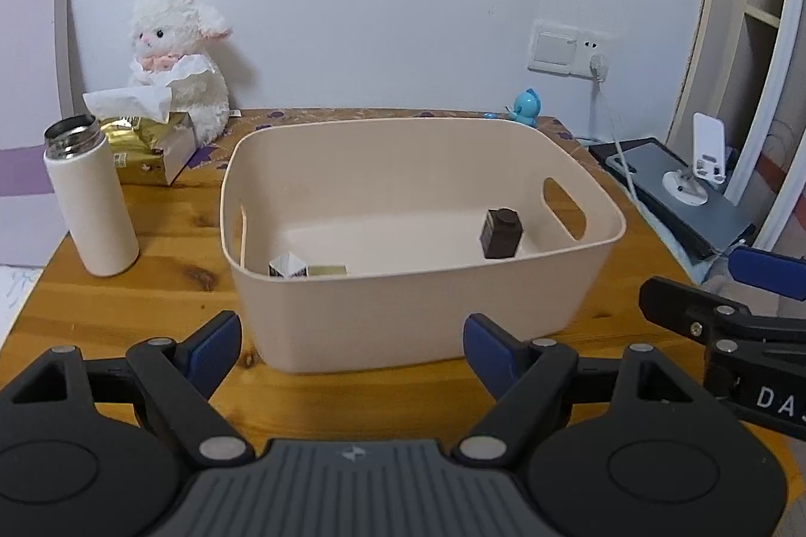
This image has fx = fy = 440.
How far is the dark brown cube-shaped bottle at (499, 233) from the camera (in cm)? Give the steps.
True size ≈ 4.0 cm
Endpoints: (481, 233), (522, 233)
Size in pixels = 522 - 481 = 41 px
Depth = focal length × true size / size in pixels = 440 × 4.0 / 41 = 42.9 cm
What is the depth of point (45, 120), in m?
0.586
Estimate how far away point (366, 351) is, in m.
0.290
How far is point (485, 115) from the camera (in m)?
0.714
